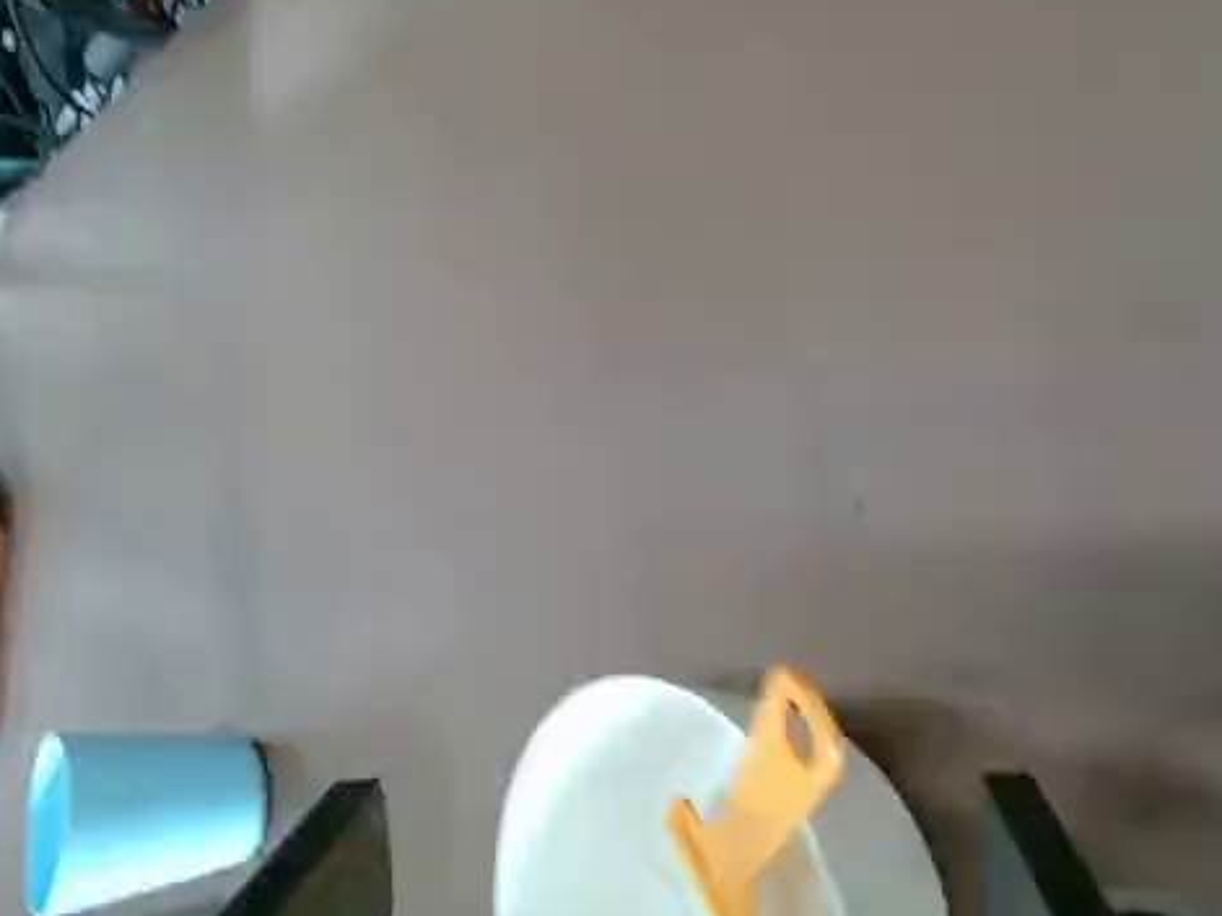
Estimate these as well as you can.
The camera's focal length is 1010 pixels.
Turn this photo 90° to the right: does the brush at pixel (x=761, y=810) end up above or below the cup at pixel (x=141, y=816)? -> below
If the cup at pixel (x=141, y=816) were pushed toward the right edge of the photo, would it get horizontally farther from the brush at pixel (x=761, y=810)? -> no
